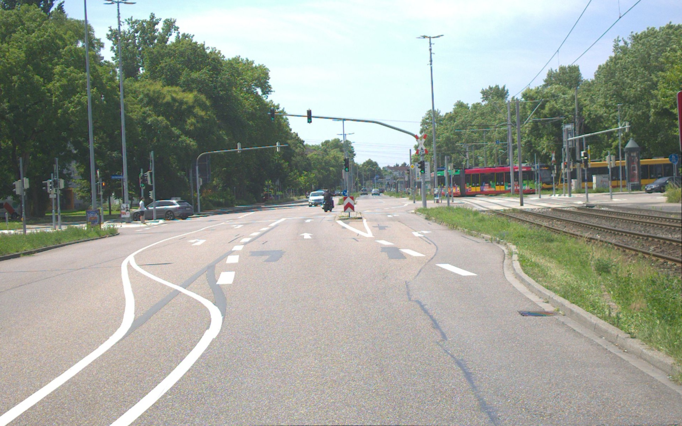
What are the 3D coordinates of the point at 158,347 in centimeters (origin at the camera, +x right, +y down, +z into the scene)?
(-179, 137, 1213)

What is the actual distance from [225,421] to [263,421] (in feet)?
0.88

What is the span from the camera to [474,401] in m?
8.92

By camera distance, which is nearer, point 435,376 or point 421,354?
point 435,376

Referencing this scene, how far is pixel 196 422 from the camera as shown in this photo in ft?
26.6

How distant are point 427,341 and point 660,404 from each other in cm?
399

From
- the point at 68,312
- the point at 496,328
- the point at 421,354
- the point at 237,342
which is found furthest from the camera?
the point at 68,312

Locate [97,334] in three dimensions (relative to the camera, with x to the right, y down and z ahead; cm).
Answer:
(-267, 138, 1347)

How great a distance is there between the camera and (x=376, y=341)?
40.7ft

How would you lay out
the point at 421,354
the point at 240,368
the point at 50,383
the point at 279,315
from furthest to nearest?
the point at 279,315
the point at 421,354
the point at 240,368
the point at 50,383

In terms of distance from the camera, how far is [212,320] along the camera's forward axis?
14.5 metres

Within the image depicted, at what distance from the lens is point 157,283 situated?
21.1m

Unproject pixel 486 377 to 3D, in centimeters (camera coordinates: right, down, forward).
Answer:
(121, 136, 990)

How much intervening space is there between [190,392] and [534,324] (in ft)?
17.9

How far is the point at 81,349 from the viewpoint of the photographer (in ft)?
39.8

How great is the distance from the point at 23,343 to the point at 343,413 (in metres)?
5.69

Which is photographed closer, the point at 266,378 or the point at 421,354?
the point at 266,378

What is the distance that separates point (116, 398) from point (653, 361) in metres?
4.64

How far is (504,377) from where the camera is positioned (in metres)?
9.89

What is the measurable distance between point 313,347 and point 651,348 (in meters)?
3.28

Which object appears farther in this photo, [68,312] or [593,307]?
[68,312]

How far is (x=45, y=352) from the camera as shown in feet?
39.7

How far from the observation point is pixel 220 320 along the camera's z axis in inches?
571
